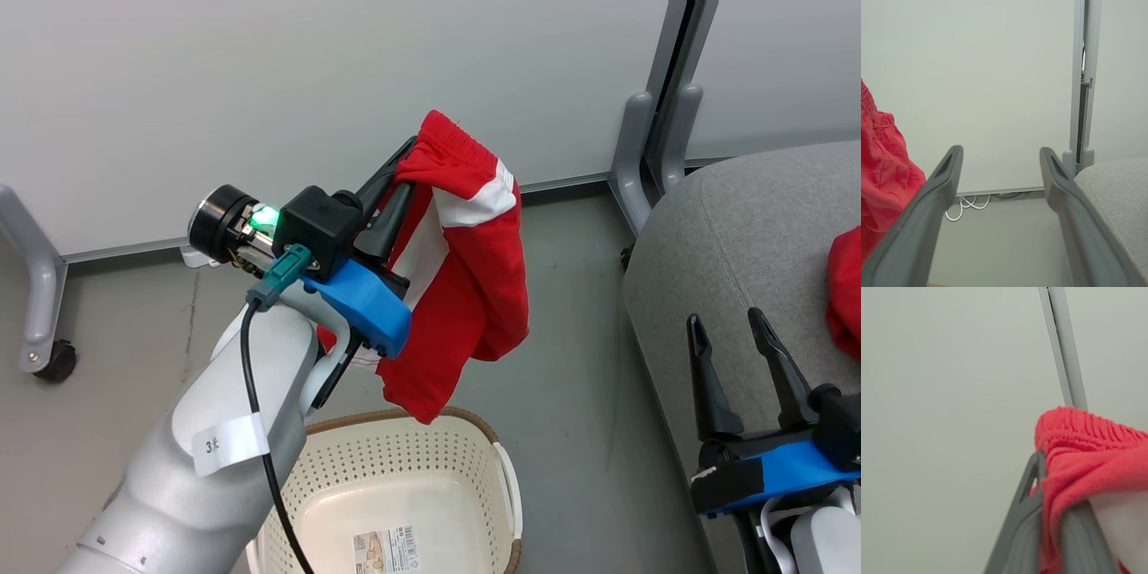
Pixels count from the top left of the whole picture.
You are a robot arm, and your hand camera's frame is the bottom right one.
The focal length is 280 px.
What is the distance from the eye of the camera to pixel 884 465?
0.56 metres

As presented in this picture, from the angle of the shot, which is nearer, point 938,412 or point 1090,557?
point 1090,557

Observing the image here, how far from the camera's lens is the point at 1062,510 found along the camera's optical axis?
0.246ft

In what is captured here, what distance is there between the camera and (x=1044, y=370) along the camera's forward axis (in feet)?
2.28

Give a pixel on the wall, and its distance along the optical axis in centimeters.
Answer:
(863, 414), 54.1 centimeters

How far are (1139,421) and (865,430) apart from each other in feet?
2.49

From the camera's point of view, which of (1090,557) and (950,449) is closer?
(1090,557)

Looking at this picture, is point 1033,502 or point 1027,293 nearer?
point 1033,502

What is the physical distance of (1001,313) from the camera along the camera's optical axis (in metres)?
0.63

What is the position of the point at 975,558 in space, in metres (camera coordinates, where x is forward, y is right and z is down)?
(0.654, -0.065, 0.296)

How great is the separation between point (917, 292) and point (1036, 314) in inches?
10.39

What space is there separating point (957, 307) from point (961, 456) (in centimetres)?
30.6

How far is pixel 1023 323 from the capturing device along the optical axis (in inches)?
25.94

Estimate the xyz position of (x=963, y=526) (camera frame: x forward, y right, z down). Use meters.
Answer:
(0.635, -0.089, 0.212)

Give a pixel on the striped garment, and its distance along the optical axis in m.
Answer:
[1147, 511], 0.078 m

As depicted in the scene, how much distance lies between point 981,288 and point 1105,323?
0.37 metres

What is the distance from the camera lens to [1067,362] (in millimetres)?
725

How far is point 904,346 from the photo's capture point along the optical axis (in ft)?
1.83

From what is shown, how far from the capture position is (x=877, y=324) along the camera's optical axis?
1.765 ft
